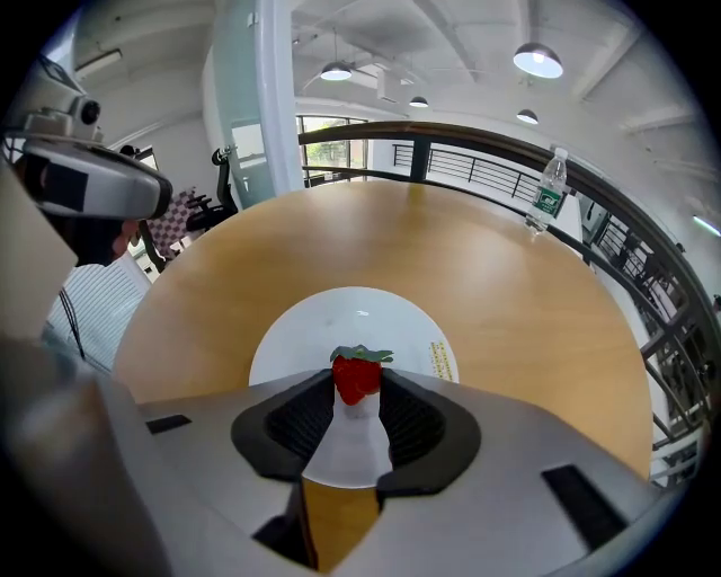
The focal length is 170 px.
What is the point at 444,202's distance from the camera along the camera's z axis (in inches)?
15.79

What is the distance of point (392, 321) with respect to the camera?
0.463 ft

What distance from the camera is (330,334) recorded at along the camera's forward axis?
13.3 centimetres

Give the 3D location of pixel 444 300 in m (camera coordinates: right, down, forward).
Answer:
(0.088, 0.016, 0.165)

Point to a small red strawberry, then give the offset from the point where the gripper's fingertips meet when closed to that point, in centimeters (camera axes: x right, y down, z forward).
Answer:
(358, 375), offset (0.7, 0.4, -0.7)

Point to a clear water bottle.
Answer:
(549, 189)

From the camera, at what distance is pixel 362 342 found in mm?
128

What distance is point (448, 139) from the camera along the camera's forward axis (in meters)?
0.438

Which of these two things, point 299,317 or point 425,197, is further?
point 425,197

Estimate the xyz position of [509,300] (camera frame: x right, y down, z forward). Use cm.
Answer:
(17.7, 1.8, 16.1)

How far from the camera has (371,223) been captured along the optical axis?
11.46 inches

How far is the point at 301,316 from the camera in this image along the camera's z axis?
0.471 feet

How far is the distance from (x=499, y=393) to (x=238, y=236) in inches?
16.93

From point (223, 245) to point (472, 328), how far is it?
1.298 feet

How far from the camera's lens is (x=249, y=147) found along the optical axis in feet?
2.692

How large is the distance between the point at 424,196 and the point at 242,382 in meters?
0.531

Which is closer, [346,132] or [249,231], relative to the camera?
[249,231]

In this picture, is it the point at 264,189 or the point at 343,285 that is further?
the point at 264,189

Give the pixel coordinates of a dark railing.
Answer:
(474, 141)

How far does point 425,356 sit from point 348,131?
38.23 inches
